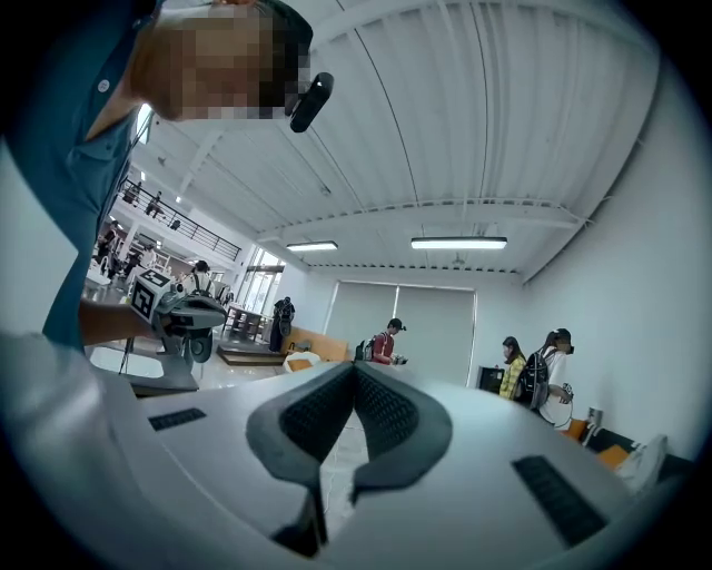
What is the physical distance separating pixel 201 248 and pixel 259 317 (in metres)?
4.619

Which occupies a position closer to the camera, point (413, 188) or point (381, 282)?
point (413, 188)

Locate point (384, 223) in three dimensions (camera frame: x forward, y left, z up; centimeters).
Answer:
(218.2, -36.5, 77.0)

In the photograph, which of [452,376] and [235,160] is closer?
[235,160]

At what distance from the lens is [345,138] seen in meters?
1.313

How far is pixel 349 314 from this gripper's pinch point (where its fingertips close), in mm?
4392

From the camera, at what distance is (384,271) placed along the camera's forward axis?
4209 millimetres

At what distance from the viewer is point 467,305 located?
10.701 feet

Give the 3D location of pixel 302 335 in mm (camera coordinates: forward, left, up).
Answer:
(4358, 1513, -1517)

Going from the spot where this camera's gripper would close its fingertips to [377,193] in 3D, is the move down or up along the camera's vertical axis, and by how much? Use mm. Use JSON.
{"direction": "up", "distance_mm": 1134}

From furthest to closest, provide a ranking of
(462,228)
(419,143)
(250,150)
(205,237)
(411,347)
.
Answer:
(205,237) > (411,347) > (462,228) > (250,150) > (419,143)

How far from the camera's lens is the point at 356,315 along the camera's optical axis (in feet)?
14.185

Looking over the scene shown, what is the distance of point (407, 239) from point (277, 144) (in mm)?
2331

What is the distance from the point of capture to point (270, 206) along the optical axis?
101.77 inches

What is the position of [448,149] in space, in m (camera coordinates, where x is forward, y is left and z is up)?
(1.176, -0.825, 1.176)

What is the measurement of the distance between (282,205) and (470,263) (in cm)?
363.6

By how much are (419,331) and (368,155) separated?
3448 millimetres

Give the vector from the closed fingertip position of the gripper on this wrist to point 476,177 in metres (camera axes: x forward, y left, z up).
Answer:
(1.229, -1.218, 1.096)

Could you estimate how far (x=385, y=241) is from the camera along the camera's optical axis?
2969 millimetres

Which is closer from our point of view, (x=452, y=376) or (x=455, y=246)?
(x=455, y=246)

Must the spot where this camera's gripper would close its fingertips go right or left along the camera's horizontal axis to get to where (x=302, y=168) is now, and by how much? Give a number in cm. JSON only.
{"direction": "left", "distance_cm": 65.0}

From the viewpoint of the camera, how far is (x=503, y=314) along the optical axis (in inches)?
108.42

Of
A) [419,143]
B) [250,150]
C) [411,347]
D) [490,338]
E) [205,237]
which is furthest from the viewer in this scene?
[205,237]

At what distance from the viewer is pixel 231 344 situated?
10.614ft

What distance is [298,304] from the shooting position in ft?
16.580

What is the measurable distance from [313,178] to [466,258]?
9.628ft

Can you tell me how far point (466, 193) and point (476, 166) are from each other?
11.29 inches
